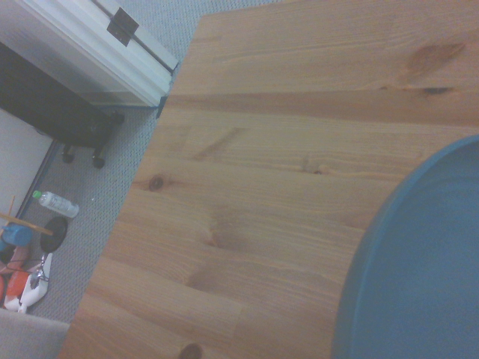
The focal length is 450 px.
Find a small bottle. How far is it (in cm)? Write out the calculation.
Pixel: (56, 204)
Opposite edges: (34, 193), (77, 213)
Size in the image = √((77 - 34)² + (213 - 193)²) = 47 px
Physical size ≈ 20.2 cm
Distance = focal length · physical size / size in the image = 450 · 20.2 / 47 = 193.4 cm
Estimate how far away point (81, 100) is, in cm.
203.5
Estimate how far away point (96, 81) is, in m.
2.11
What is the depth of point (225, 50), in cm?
61.0
